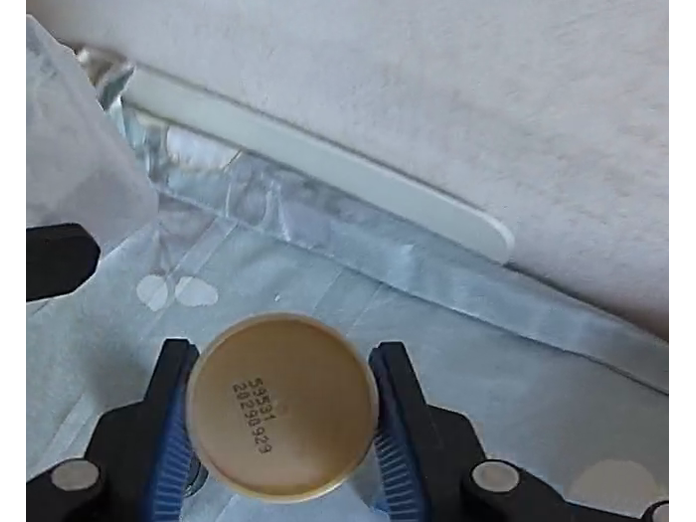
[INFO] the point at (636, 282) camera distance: 26 centimeters.
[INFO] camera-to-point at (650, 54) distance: 16 centimeters.
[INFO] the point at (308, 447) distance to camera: 11 centimeters.
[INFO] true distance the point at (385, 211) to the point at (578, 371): 12 centimeters.
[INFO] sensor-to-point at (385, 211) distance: 31 centimeters.
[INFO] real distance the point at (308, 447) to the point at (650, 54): 14 centimeters.
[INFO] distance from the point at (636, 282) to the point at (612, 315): 3 centimeters.
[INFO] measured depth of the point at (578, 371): 28 centimeters.
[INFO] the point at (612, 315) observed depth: 28 centimeters.
